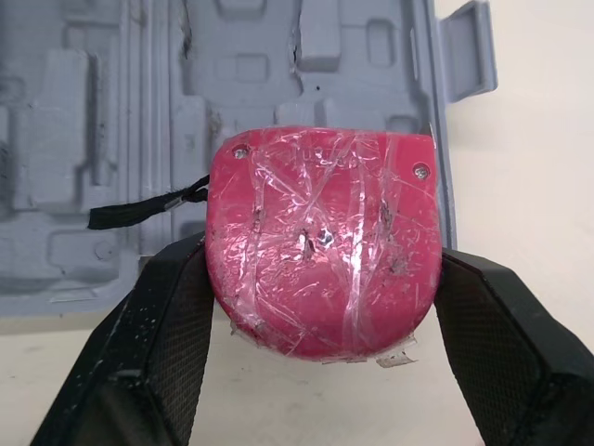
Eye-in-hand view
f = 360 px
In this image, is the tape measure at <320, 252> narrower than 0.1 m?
yes
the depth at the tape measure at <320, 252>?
I'd say 0.083 m.
